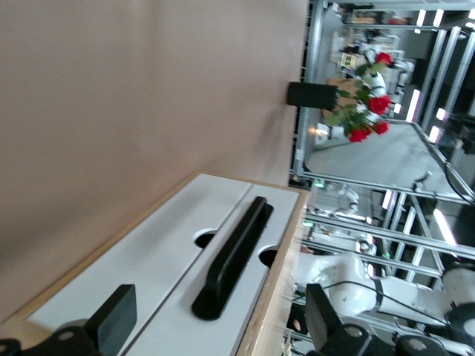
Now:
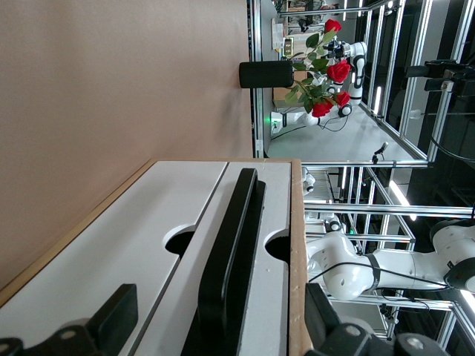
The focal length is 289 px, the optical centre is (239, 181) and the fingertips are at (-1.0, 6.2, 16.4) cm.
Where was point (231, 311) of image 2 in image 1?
[224, 289]
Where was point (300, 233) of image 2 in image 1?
[285, 250]
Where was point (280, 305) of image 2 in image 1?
[255, 291]
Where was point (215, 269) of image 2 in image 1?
[219, 262]
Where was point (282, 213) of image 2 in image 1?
[278, 233]
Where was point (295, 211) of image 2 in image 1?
[288, 233]
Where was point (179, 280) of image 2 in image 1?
[198, 265]
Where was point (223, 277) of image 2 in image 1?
[221, 268]
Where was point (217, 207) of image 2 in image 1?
[234, 219]
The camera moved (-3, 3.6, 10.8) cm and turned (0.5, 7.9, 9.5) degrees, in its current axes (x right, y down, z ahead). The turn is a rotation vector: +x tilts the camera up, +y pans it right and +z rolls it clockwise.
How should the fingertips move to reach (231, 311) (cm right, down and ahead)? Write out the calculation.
Same point in image 1: (224, 289)
Lens distortion: small
With the camera's turn undone = (224, 289) rotated by (-0.5, -7.9, -9.5) degrees = (202, 298)
Parallax in x = 202 - 231 = -29 px
Pixels from centre = 202 - 239 = -37 px
Depth = (focal length * move right - pixels from centre * move ahead) / parallax = (289 * (-3) - (-37) * 10.8) / (-29) = (-867 - (-399.6)) / (-29) = -467.4 / (-29) = 16.1 cm
Right of the camera = (x - centre x) * depth / focal length = (231 - 239) * 16.1 / 289 = -0.4 cm
Down from the camera = (y - centre y) * depth / focal length = (311 - 181) * 16.1 / 289 = 7.2 cm
From the fingertips = (right, down, depth) - fingertips = (-0.4, 7.2, 16.1) - (-1.0, 6.2, 16.4) = (0.6, 1.0, -0.3) cm
Between the fingers? maybe
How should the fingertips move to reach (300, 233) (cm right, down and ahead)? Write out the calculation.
Same point in image 1: (285, 250)
Lens distortion: small
With the camera's turn undone = (285, 250) rotated by (-0.5, -7.9, -9.5) degrees = (256, 246)
Parallax in x = 256 - 300 = -44 px
Pixels from centre = 256 - 239 = 17 px
Depth = (focal length * move right - pixels from centre * move ahead) / parallax = (289 * (-3) - 17 * 10.8) / (-44) = (-867 - 183.6) / (-44) = -1050.6 / (-44) = 23.9 cm
Right of the camera = (x - centre x) * depth / focal length = (300 - 239) * 23.9 / 289 = 5.0 cm
Down from the camera = (y - centre y) * depth / focal length = (233 - 181) * 23.9 / 289 = 4.3 cm
From the fingertips = (right, down, depth) - fingertips = (5.0, 4.3, 23.9) - (-1.0, 6.2, 16.4) = (6.0, -1.9, 7.5) cm
Between the fingers? no
